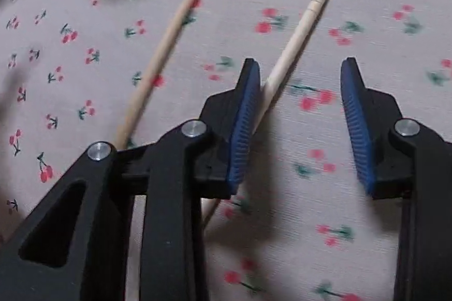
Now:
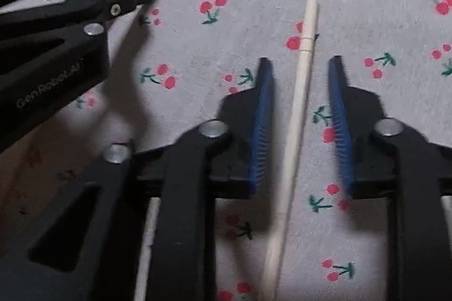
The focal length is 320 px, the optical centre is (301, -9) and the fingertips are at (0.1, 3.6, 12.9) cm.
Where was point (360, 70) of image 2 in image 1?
[328, 41]
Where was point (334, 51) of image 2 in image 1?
[302, 29]
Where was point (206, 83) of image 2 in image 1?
[190, 76]
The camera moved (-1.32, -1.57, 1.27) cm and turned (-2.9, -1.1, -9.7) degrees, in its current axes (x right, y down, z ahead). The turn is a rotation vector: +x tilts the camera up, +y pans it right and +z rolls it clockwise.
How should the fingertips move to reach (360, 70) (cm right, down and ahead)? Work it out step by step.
Same point in image 1: (328, 41)
Lens distortion: small
Without the rotation = (328, 41) rotated by (2.9, 1.1, 9.7) degrees = (327, 29)
Shift in y = 29 - 70 = -41 px
Pixels from centre = 29 - (-9) = 38 px
Depth = (focal length * move down - pixels from centre * move ahead) / shift = (320 * (-1.57) - 38 * 1.27) / (-41) = (-502.4 - 48.26) / (-41) = -550.66 / (-41) = 13.4 cm
Right of the camera = (x - centre x) * depth / focal length = (360 - 301) * 13.4 / 320 = 2.5 cm
Down from the camera = (y - centre y) * depth / focal length = (70 - (-9)) * 13.4 / 320 = 3.3 cm
From the fingertips = (right, down, depth) - fingertips = (2.5, 3.3, 13.4) - (0.1, 3.6, 12.9) = (2.4, -0.3, 0.5) cm
Between the fingers? maybe
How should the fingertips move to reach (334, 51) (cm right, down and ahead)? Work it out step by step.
Same point in image 1: (302, 29)
Lens distortion: small
Without the rotation = (302, 29) rotated by (2.9, 1.1, 9.7) degrees = (303, 13)
Shift in y = 13 - 51 = -38 px
Pixels from centre = 13 - (-9) = 22 px
Depth = (focal length * move down - pixels from centre * move ahead) / shift = (320 * (-1.57) - 22 * 1.27) / (-38) = (-502.4 - 27.94) / (-38) = -530.34 / (-38) = 14.0 cm
Right of the camera = (x - centre x) * depth / focal length = (334 - 301) * 14.0 / 320 = 1.4 cm
Down from the camera = (y - centre y) * depth / focal length = (51 - (-9)) * 14.0 / 320 = 2.6 cm
From the fingertips = (right, down, depth) - fingertips = (1.4, 2.6, 14.0) - (0.1, 3.6, 12.9) = (1.3, -1.0, 1.1) cm
Between the fingers? maybe
